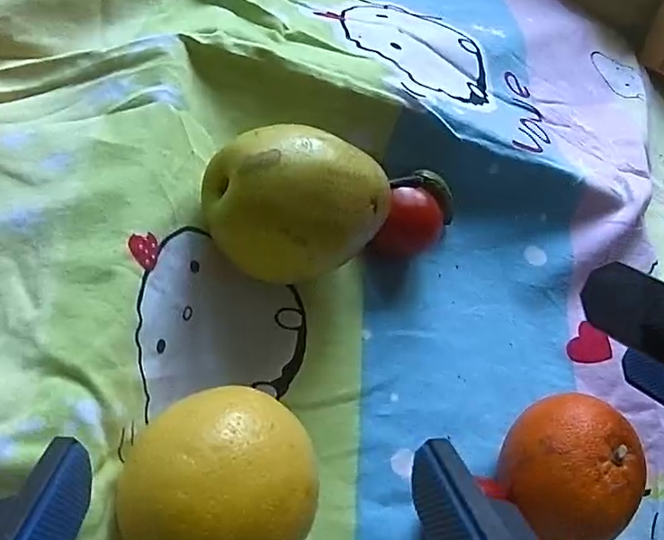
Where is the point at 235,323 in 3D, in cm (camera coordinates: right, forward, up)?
(-3.3, 18.6, -1.8)

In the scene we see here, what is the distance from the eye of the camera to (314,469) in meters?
0.131

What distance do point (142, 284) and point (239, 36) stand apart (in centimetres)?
11.9

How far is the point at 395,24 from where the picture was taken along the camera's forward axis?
0.288m

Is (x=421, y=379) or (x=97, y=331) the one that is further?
(x=421, y=379)

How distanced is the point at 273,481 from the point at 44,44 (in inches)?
7.51

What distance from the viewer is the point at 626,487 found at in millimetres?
168

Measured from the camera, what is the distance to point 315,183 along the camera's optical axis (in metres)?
0.162

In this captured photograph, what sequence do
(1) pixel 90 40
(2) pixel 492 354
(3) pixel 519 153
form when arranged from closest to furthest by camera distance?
(1) pixel 90 40 → (2) pixel 492 354 → (3) pixel 519 153

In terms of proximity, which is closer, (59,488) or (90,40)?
(59,488)

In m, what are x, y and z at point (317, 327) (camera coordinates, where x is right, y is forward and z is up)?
(-0.005, 0.202, -0.021)

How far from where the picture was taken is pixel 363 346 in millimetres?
207

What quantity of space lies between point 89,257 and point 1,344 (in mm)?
35

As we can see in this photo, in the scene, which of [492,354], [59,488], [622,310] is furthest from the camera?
[492,354]

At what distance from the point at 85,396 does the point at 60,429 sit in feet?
0.035

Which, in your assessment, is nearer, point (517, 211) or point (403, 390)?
point (403, 390)

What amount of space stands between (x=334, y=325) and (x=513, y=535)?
12.7cm

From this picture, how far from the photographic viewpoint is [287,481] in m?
0.120

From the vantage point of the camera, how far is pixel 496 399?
0.225 metres

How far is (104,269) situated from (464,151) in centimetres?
17.5

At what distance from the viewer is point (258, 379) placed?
0.182 m

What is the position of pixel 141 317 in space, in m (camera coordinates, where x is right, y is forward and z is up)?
(-0.053, 0.148, -0.013)

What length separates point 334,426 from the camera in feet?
0.611
